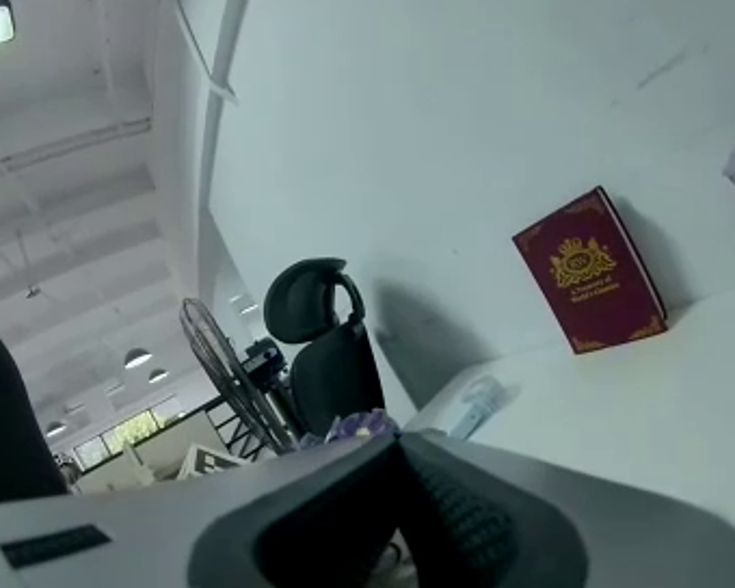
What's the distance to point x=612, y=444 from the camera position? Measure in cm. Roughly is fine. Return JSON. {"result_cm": 26}
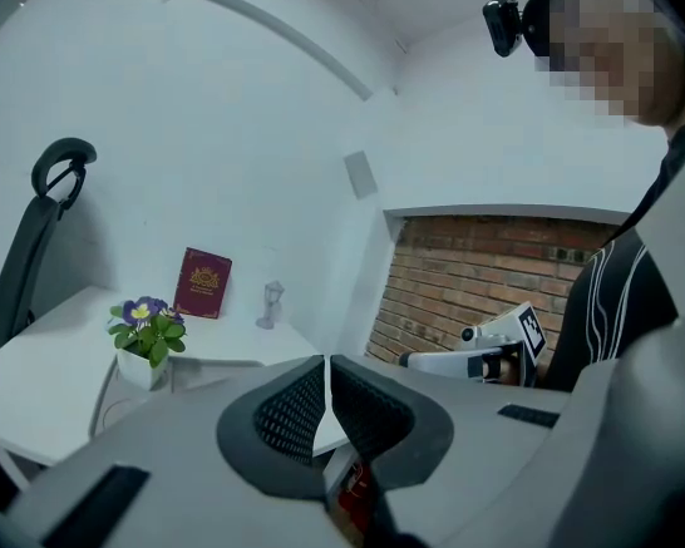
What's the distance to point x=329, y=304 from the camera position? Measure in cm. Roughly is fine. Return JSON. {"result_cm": 93}
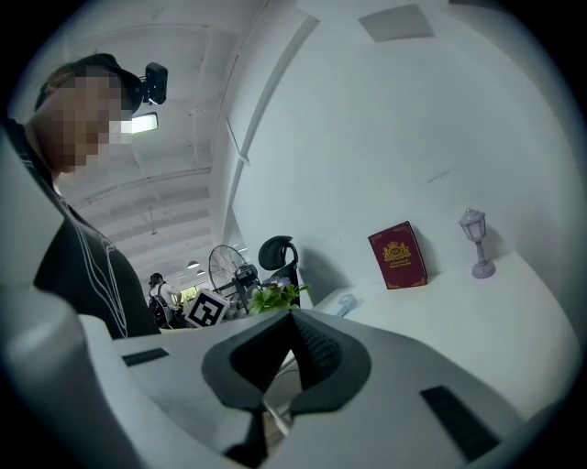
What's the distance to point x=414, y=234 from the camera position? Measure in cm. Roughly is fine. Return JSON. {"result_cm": 39}
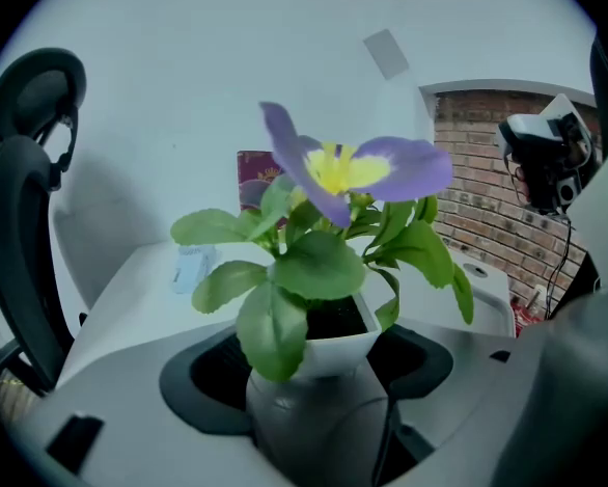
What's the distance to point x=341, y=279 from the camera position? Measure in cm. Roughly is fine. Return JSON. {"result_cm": 7}
